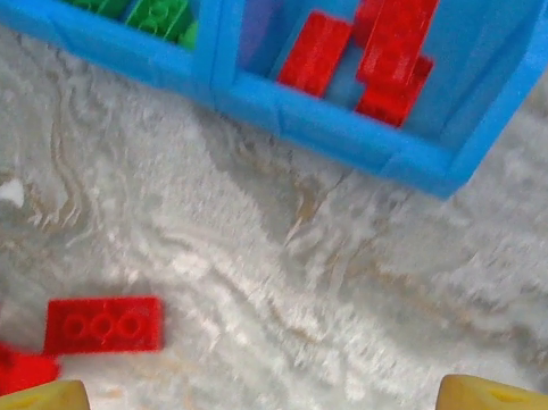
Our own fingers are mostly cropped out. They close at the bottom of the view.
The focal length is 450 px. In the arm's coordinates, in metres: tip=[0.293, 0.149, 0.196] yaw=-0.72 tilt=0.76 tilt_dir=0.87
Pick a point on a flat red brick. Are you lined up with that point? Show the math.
Flat red brick: pixel (105, 325)
Spot straight below the gripper: (270, 384)
Error right in the picture: about -0.094 m
Error up in the picture: about 0.035 m
Picture right, in the arm's axes = (cos(yaw), sin(yaw)) = (cos(-0.72), sin(-0.72)) = (0.752, -0.659)
Picture up, in the arm's axes = (-sin(yaw), cos(yaw)) = (0.659, 0.752)
Move = error right * picture right + error up * picture up = -0.094 * (0.752, -0.659) + 0.035 * (0.659, 0.752) = (-0.048, 0.088) m
New position = tip + move = (0.293, 0.149) + (-0.048, 0.088) = (0.245, 0.237) m
Length of the move = sqrt((-0.048)^2 + 0.088^2) = 0.100 m
Lined up (within 0.02 m)? 0.100 >= 0.02, so no
